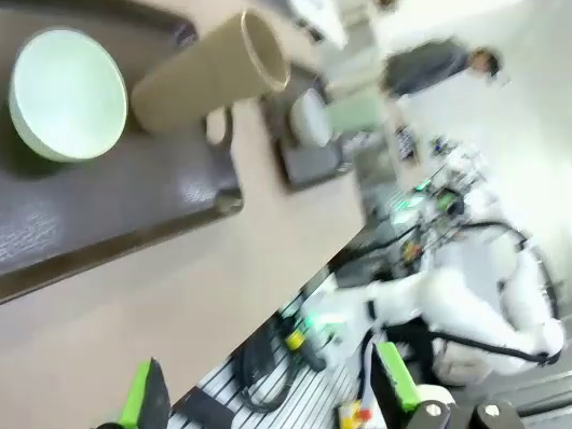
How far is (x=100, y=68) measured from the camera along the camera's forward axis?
0.312 meters

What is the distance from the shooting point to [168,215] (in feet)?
1.408

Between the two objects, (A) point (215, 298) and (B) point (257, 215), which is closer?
(A) point (215, 298)

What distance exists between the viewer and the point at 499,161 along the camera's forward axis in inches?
175.93

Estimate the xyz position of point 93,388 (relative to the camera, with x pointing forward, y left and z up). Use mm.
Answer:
(286, 167, -148)

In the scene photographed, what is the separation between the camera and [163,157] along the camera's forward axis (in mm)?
439

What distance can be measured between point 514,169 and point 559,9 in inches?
89.32

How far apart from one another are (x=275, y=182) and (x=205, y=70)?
0.356 metres

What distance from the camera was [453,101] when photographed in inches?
184.52

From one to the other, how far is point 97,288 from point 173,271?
0.105m

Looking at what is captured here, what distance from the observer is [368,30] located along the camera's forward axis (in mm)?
3726

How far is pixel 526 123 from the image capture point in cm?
421.4

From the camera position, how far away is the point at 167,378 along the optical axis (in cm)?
36.4

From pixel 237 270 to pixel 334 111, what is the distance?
50.6cm

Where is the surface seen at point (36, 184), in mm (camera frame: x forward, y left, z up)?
(284, 211, 26)

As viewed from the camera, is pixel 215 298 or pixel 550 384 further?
pixel 550 384

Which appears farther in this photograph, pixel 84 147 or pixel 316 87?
pixel 316 87
